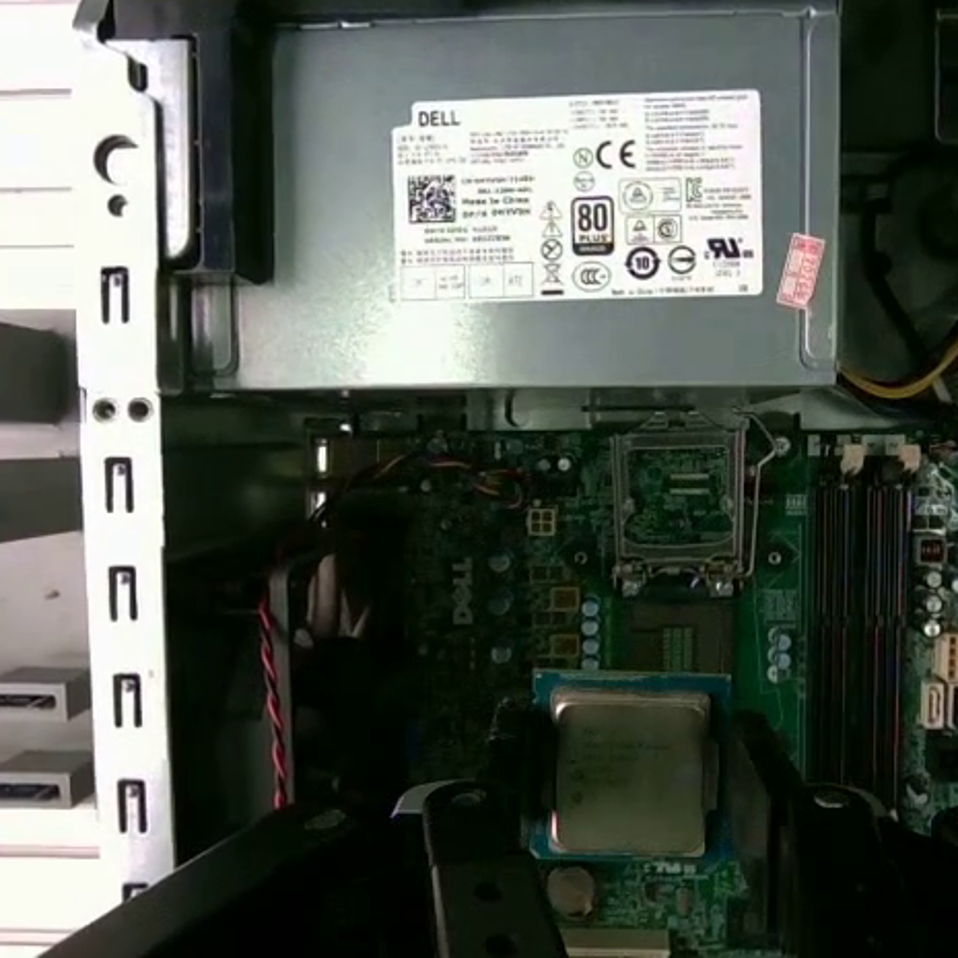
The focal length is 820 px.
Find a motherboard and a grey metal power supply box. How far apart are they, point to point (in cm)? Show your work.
Motherboard: at (658, 577), depth ≈ 31.6 cm
Grey metal power supply box: at (544, 194), depth ≈ 17.2 cm
Difference across the image ≈ 10.4 cm
Depth difference = 31.6 − 17.2 = 14.4 cm
Distance = √(difference across the image² + depth difference²) = √(10.4² + 14.4²) = 17.8 cm
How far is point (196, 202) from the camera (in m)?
0.16
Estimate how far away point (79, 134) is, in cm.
16.0
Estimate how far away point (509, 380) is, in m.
0.17
